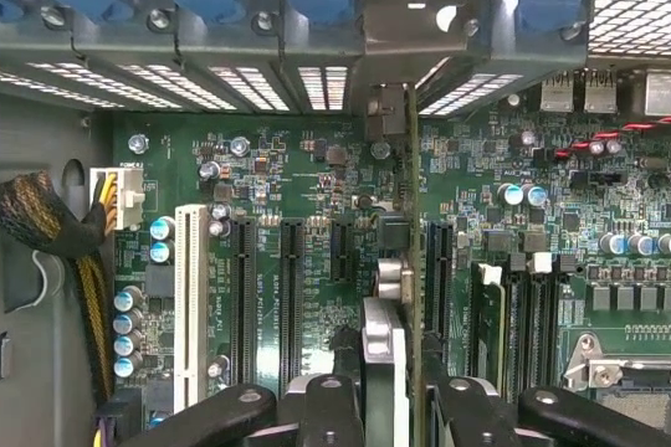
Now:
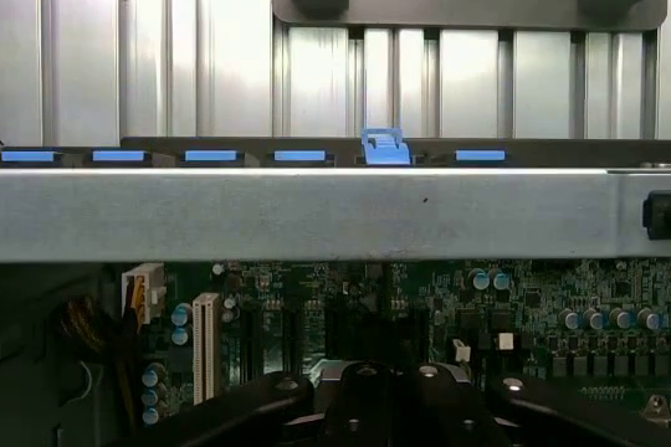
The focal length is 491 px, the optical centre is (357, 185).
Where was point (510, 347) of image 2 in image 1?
[547, 269]
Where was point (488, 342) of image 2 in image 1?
[522, 263]
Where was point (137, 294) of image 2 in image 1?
[107, 191]
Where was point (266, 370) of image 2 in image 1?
[260, 297]
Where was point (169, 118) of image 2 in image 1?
hidden
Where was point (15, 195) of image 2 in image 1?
out of view
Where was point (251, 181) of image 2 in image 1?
moved
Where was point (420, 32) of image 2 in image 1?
out of view
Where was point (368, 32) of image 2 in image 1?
out of view
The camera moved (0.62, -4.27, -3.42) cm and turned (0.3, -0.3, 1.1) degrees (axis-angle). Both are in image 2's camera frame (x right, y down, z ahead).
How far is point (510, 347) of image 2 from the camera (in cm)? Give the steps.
Match in image 1: (547, 269)
Lens distortion: small
With the camera's turn undone = (547, 269) rotated by (-0.3, 0.3, -1.1) degrees = (552, 268)
Parallax in y = 268 − 347 = -79 px
Pixels from centre = 268 − 185 = 83 px
Depth = (focal length × move down − pixels from centre × move ahead) / parallax = (491 × (-4.27) − 83 × (-3.42)) / (-79) = (-2096.57 − (-283.86)) / (-79) = -1812.71 / (-79) = 22.9 cm
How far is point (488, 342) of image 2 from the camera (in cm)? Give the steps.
Match in image 1: (522, 263)
Lens distortion: small
With the camera's turn undone = (522, 263) rotated by (-0.3, 0.3, -1.1) degrees = (527, 263)
Parallax in y = 263 − 342 = -79 px
Pixels from centre = 263 − 185 = 78 px
Depth = (focal length × move down − pixels from centre × move ahead) / parallax = (491 × (-4.27) − 78 × (-3.42)) / (-79) = (-2096.57 − (-266.76)) / (-79) = -1829.81 / (-79) = 23.2 cm
